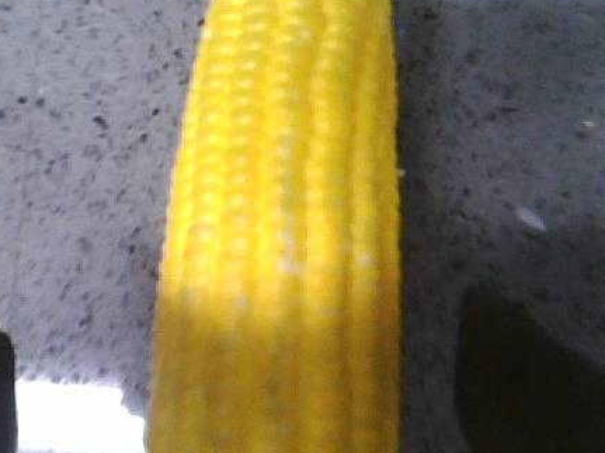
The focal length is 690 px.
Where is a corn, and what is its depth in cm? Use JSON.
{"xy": [274, 428], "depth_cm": 11.4}
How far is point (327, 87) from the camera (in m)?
0.127
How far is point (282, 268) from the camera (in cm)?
11.9
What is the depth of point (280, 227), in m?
0.121
